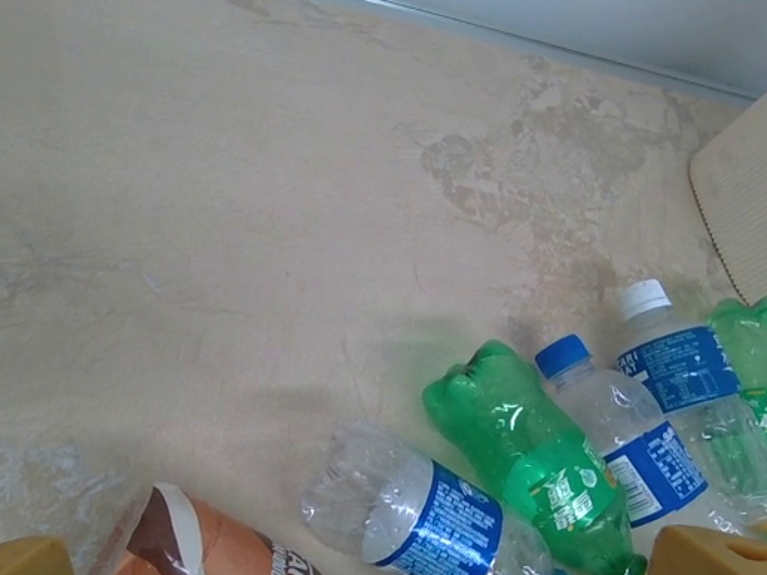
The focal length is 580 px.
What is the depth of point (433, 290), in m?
0.38
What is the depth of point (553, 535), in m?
0.29
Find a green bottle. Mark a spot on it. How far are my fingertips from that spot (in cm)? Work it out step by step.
Where the fingertips would meet: pixel (354, 555), depth: about 9.4 cm
Green bottle: pixel (531, 458), depth: about 29.2 cm
Ahead = object depth - fingertip depth = 29.2 - 9.4 = 19.8 cm
Right of the fingertips: about 9.1 cm
Down from the fingertips: about 2.4 cm
Total distance = sqrt(ahead^2 + right^2 + down^2) = sqrt(19.8^2 + 9.1^2 + 2.4^2) = 21.9 cm
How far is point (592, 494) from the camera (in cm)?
28.7
